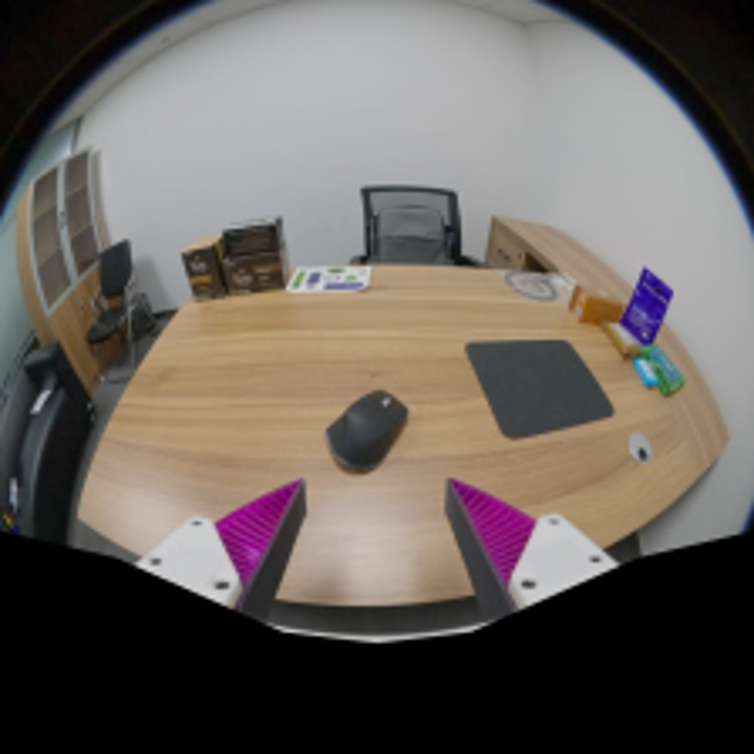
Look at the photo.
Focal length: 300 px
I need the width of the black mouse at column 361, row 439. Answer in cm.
~6.8 centimetres
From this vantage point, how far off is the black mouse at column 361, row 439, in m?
~0.331 metres
